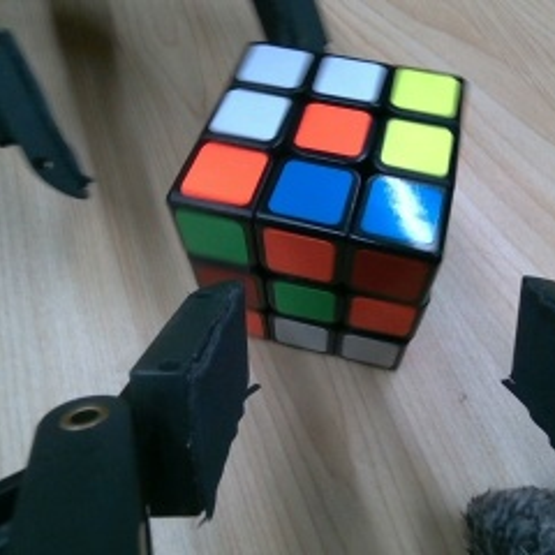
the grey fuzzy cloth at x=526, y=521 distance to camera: 10.1 cm.
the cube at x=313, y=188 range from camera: 8.8 cm.
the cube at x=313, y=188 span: 7.4 cm.
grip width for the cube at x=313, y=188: 4.8 cm.
